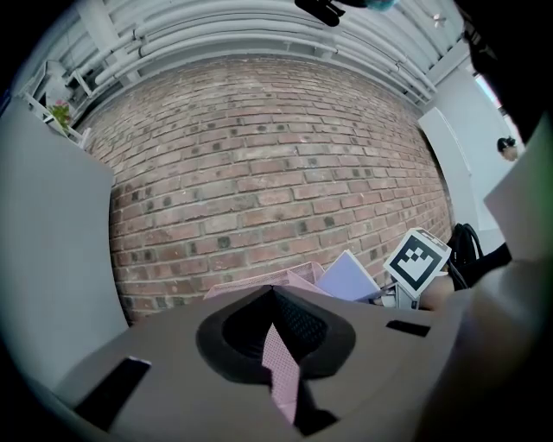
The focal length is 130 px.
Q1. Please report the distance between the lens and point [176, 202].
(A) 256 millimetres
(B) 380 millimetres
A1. B

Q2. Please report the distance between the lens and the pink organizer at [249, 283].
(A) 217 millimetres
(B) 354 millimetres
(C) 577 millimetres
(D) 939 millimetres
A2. B

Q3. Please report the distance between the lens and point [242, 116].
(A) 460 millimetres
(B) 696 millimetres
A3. A

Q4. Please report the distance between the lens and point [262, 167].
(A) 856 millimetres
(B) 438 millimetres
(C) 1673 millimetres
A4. B

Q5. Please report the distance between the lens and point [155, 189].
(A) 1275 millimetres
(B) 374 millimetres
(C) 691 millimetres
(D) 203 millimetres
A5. B

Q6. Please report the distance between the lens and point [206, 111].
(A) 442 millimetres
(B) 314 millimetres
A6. A

